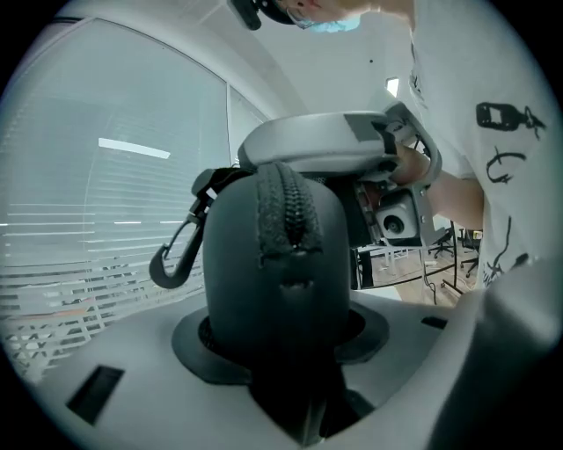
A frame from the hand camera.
Q: Estimate how far from the lens the zipper at pixel 286,212 is. Tell me briefly.
A: The zipper at pixel 286,212 sits about 5.6 cm away.
Q: Now find how far the zipper at pixel 286,212 is from the point at 214,307. Tell me briefly.
A: That's roughly 5.8 cm.
Q: how far away is the point at 274,303 from the camera in this shot
Tell me briefly.
A: I'd say 5.1 cm.
